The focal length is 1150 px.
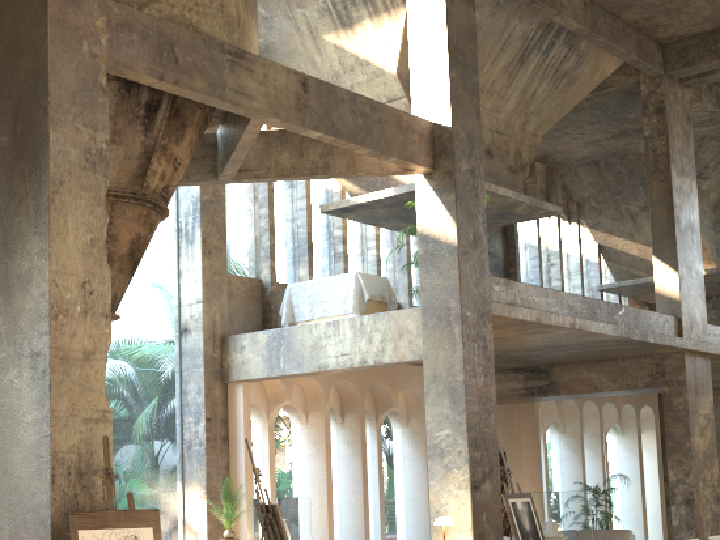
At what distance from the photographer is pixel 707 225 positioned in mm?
27371

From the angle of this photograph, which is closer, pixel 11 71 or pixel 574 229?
pixel 11 71

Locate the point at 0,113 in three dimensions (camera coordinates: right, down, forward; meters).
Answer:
(-3.00, -1.32, 9.49)

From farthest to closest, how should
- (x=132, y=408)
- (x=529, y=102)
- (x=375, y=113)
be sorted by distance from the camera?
(x=132, y=408)
(x=529, y=102)
(x=375, y=113)

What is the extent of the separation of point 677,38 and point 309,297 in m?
8.56

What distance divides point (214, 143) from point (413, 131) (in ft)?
8.51

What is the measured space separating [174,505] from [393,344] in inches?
1687

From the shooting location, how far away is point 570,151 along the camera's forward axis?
25858 millimetres

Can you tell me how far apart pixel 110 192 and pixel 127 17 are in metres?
2.00

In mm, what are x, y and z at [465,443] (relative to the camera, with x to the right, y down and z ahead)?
(1297, 2162, 14342)

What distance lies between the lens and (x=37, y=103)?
9.18 metres

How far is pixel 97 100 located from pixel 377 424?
1214 cm

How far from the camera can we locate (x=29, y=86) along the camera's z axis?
30.4 ft

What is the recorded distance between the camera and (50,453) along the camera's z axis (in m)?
8.56

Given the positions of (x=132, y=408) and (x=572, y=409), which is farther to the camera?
(x=132, y=408)

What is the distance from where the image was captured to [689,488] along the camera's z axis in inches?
790

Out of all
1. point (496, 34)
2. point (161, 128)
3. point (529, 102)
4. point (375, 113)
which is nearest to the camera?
point (161, 128)

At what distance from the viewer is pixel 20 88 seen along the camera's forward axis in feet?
30.7

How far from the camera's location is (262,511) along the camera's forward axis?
33.0 feet

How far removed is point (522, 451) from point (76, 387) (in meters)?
16.8

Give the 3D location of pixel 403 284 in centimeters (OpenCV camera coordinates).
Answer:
(81, 28, 2181)

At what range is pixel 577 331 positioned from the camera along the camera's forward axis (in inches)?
680

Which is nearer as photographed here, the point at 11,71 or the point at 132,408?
the point at 11,71
